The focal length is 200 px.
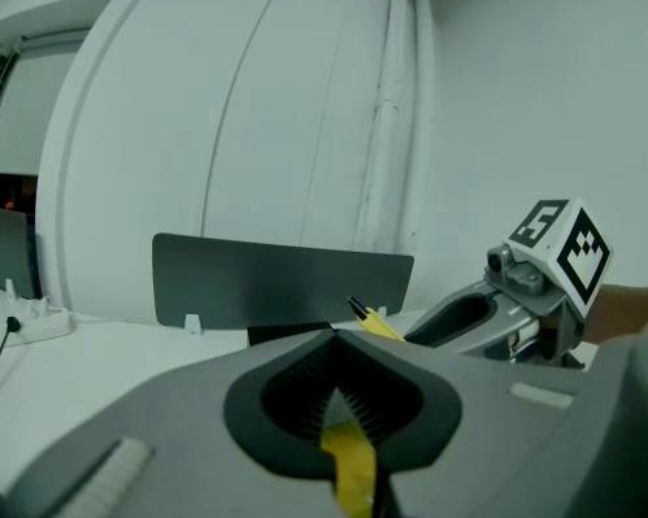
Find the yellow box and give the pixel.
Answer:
(353, 473)

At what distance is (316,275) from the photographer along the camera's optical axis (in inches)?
21.86

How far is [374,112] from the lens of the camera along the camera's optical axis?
0.622m

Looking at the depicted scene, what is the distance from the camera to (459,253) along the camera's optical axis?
2.452 feet

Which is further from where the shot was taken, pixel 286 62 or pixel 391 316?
pixel 391 316

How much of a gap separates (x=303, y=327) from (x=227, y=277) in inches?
8.59

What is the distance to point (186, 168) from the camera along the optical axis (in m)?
0.445

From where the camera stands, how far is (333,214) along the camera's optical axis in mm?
667

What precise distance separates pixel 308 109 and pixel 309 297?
601 millimetres

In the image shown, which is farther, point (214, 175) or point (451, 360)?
point (214, 175)

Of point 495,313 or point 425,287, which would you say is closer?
point 495,313

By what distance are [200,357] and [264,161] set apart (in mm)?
541

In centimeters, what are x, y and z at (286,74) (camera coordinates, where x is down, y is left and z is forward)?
(-59.0, 13.2, 46.7)

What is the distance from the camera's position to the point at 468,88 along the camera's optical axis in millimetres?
625

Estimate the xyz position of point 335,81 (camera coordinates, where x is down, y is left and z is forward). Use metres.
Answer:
(-0.633, -0.035, 0.532)

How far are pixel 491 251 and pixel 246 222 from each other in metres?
0.575

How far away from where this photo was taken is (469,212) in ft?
2.313

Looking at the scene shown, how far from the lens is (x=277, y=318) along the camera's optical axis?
54.8cm
